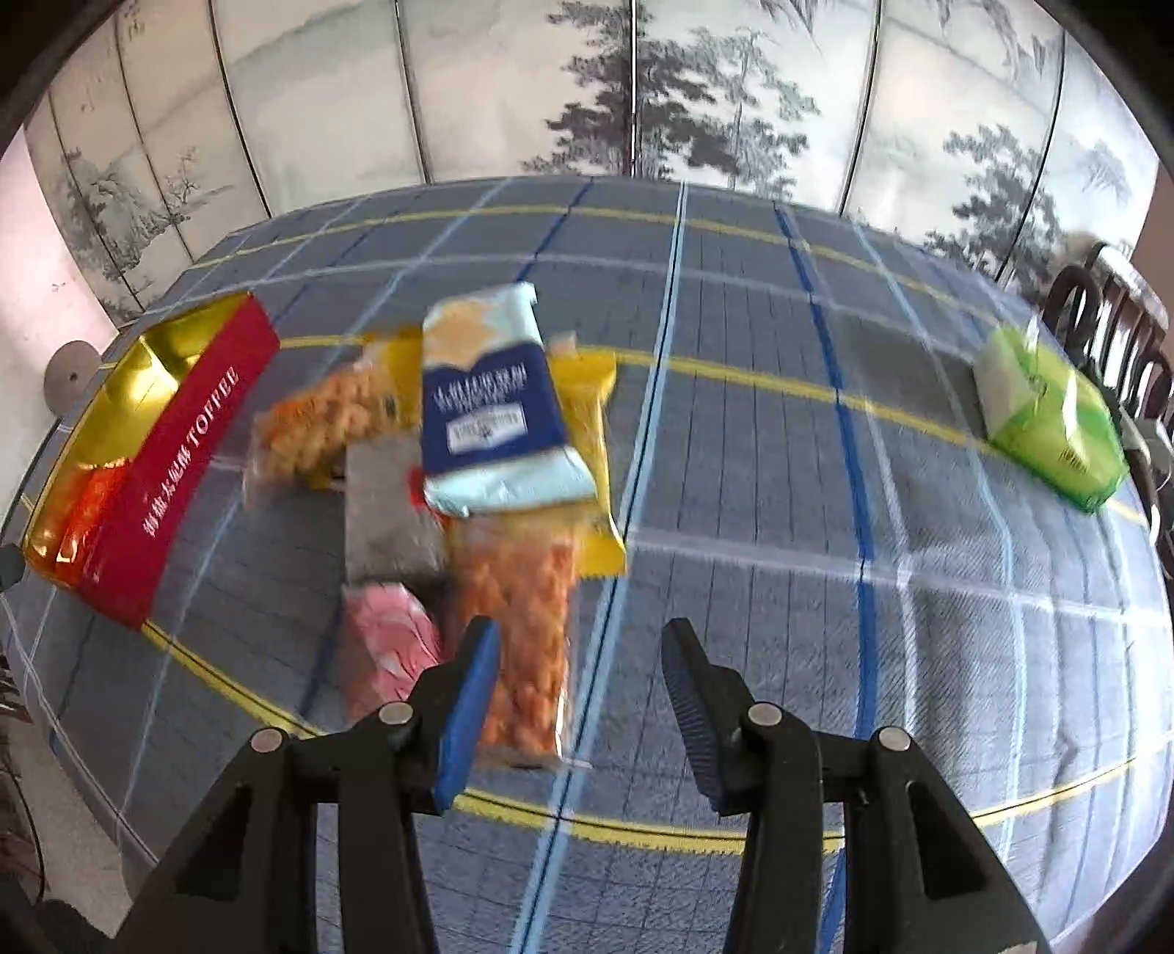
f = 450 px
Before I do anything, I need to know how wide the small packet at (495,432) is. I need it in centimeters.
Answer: about 5.3 centimetres
